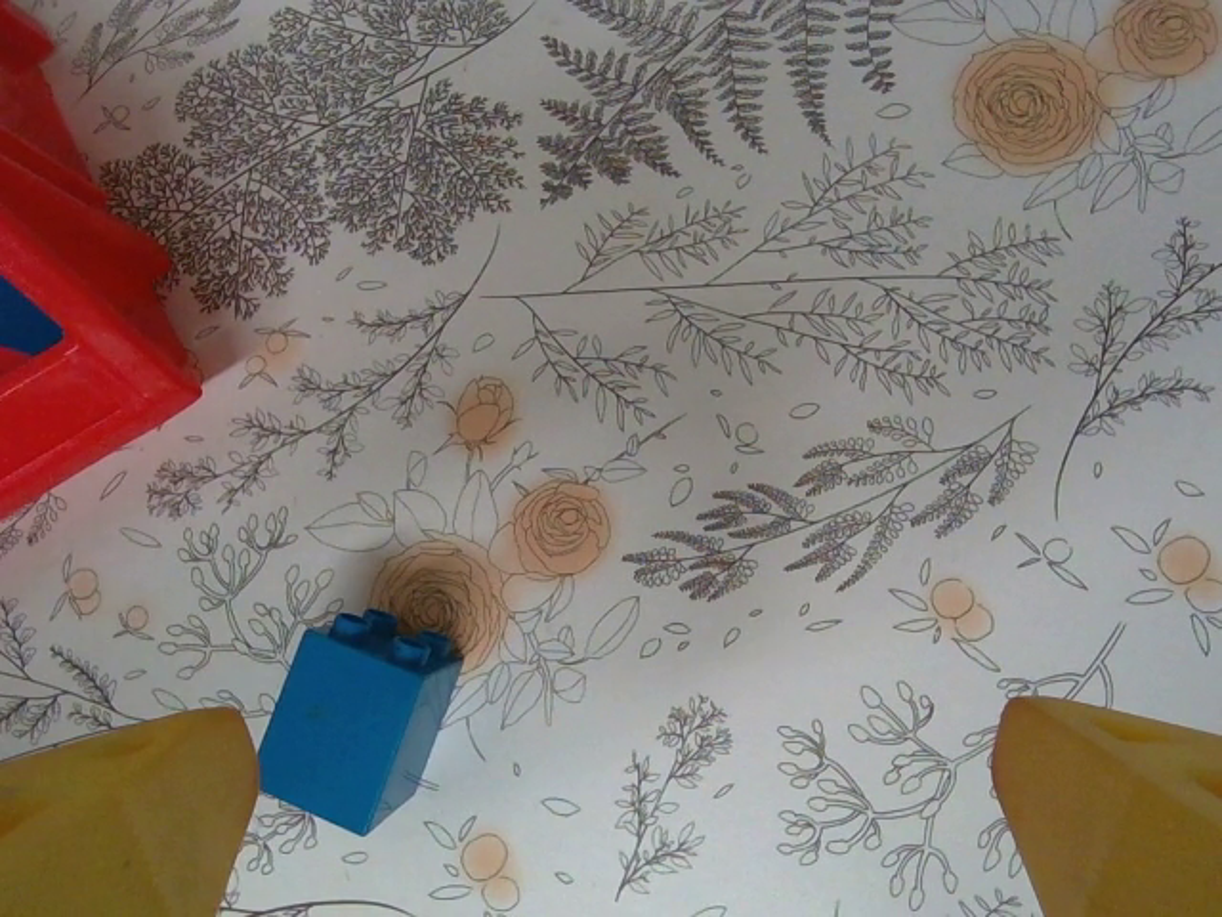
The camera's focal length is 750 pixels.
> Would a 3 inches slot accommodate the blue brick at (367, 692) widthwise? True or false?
true
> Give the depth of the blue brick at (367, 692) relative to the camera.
around 0.17 metres
